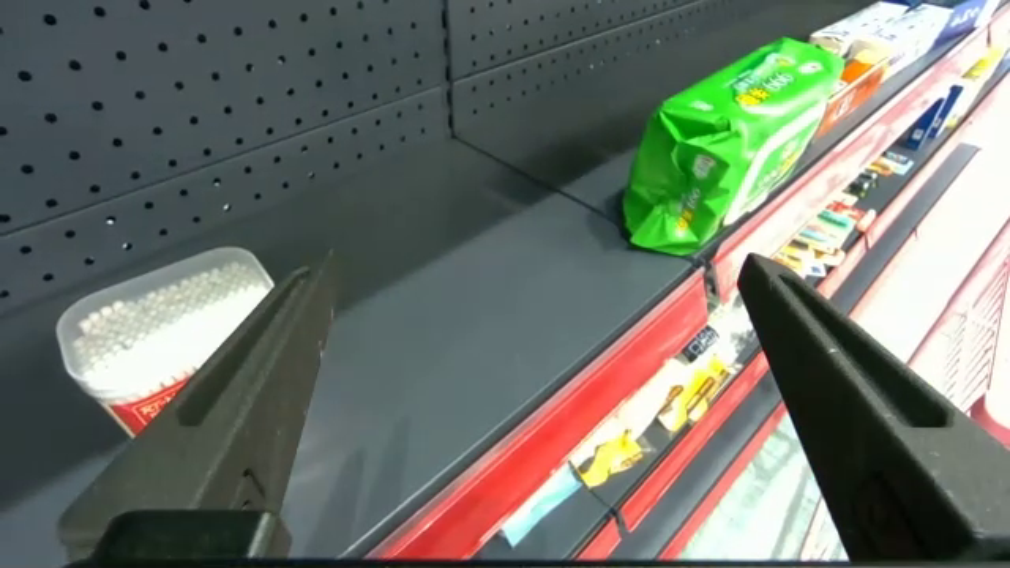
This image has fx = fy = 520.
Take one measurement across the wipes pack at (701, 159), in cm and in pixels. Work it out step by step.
True span ≈ 21.6 cm
Opposite edges: (623, 220), (838, 54)
Apparent span = √((838 − 623)² + (220 − 54)²) = 272 px
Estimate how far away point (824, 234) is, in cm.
103.5
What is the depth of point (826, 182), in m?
0.489
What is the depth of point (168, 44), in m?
0.361
